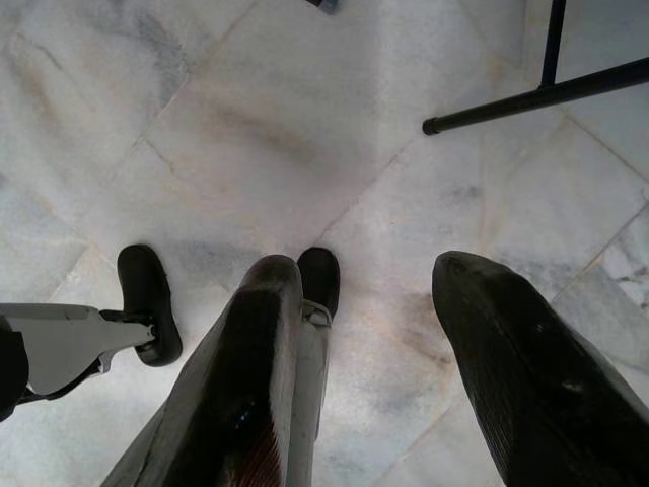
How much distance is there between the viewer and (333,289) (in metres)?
0.593

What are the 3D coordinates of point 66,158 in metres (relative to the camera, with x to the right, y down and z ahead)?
(-0.420, -0.135, 0.662)

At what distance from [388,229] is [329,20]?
33.2 cm

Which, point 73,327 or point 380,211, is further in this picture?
point 380,211

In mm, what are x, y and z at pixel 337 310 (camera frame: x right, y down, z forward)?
(19, 108, 641)

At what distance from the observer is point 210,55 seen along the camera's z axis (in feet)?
2.091

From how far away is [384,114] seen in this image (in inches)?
24.44

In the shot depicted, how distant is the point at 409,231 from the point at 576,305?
0.281 m

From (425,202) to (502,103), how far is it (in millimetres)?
187

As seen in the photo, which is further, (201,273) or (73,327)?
(201,273)

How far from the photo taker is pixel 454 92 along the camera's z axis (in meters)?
0.612

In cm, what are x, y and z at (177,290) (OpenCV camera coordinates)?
(-23.5, 7.8, 65.6)

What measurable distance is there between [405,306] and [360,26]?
1.417ft

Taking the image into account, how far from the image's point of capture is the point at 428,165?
620mm

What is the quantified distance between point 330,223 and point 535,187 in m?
0.315

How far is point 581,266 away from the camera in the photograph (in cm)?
62.1

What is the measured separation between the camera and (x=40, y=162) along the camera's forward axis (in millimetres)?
667

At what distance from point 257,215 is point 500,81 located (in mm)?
418

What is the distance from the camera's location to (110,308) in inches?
26.21

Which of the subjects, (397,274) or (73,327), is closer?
(73,327)

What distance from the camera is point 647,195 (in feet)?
1.994
